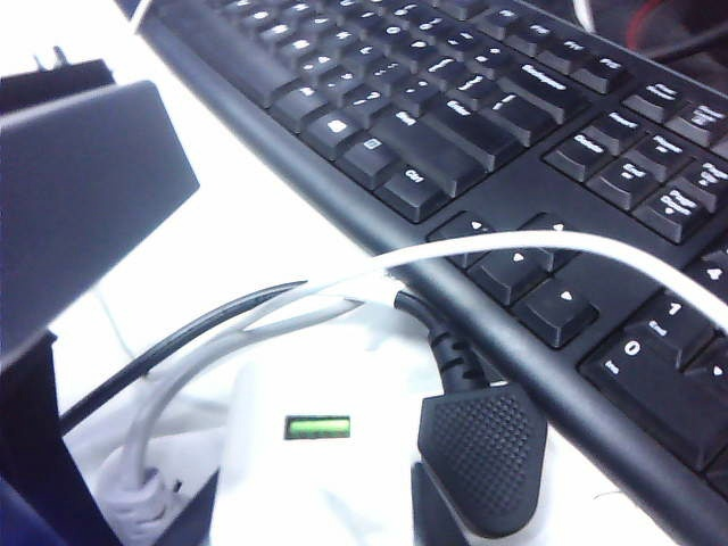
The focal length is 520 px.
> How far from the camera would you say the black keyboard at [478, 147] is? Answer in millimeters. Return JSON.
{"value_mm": 198}
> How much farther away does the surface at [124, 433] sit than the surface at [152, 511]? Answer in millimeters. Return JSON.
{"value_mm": 34}
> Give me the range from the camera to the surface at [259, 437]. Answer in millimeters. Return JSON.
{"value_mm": 91}
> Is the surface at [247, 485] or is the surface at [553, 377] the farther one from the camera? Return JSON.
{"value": "surface at [553, 377]"}
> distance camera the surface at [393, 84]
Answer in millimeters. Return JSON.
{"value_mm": 225}
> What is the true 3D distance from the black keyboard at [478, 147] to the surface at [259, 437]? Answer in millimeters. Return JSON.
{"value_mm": 145}
